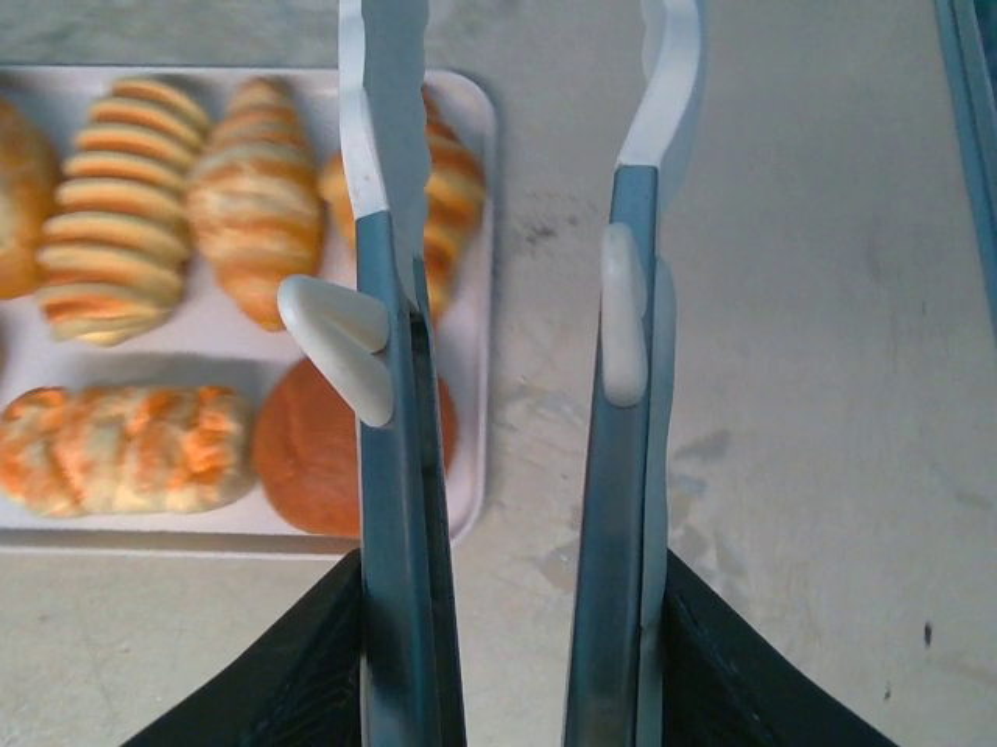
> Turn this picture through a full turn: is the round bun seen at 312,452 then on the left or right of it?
left
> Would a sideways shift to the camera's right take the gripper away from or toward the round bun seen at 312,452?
away from
